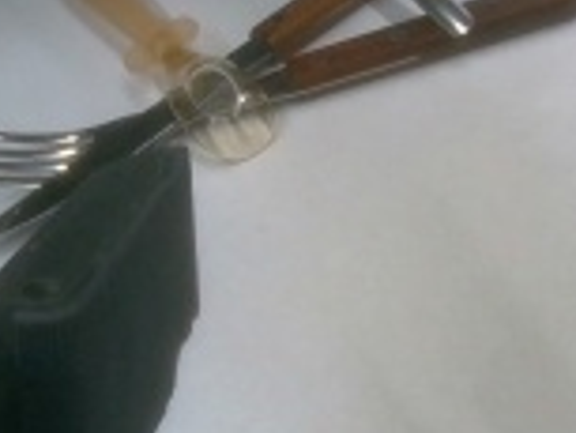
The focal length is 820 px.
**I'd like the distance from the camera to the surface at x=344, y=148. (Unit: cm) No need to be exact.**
24 centimetres

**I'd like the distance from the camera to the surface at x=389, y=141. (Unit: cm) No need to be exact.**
24 centimetres

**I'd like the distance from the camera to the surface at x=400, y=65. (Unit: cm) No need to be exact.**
26 centimetres

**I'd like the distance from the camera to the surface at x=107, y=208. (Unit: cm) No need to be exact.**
9 centimetres

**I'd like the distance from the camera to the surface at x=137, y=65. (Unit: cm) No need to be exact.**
27 centimetres

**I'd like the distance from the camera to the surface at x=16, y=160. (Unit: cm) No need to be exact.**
27 centimetres

